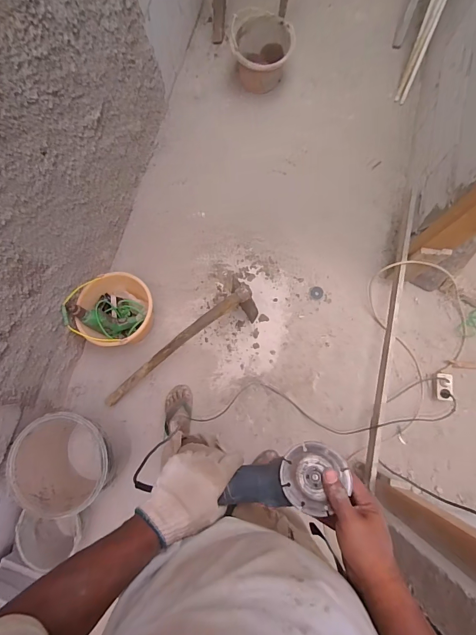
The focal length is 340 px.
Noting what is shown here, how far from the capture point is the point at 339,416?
1.36 meters

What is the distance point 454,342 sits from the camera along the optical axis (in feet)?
4.68

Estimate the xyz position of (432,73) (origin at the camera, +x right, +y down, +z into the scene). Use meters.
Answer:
(0.790, -1.006, 1.516)

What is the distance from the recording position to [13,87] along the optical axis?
75.7cm

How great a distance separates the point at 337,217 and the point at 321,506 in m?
1.34

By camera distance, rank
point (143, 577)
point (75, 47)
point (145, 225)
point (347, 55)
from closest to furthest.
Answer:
point (143, 577), point (75, 47), point (145, 225), point (347, 55)

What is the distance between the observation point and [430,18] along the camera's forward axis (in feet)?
4.79

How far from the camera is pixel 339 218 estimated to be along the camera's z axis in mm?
1564

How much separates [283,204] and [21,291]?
1.13 metres

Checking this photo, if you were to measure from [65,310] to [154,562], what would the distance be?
3.049 feet

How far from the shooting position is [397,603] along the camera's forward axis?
38.9cm

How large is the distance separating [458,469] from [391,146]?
1.36m

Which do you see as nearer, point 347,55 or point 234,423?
point 234,423

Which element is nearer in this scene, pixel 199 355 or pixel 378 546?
pixel 378 546

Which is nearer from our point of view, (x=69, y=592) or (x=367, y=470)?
(x=69, y=592)

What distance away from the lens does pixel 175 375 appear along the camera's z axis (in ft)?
4.49

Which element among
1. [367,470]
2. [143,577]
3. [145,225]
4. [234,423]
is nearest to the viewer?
[143,577]

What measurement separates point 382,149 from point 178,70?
1.02m

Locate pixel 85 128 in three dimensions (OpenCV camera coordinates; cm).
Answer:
(-48.5, -59.5, 104.8)

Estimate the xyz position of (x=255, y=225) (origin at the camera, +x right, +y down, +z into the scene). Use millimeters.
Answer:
(69, -402, 1527)

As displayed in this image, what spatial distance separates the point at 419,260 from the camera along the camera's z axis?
4.072ft

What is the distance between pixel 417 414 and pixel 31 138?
1571 mm

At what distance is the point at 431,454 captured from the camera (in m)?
1.35
